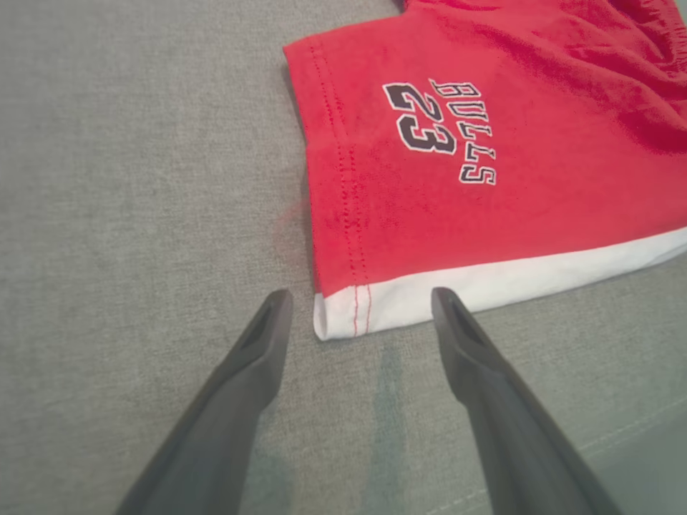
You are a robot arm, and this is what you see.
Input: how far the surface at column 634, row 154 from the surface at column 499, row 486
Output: I'd say 23.1 cm.
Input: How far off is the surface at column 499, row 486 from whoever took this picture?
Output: About 5.9 cm from the camera.
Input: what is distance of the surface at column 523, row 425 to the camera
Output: About 6.0 cm.
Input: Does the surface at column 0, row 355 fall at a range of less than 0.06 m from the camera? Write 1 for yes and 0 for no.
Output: 0
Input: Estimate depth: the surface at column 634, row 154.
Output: Depth: 19.9 cm.
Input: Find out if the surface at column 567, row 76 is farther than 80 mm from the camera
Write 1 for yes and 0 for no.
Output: 1
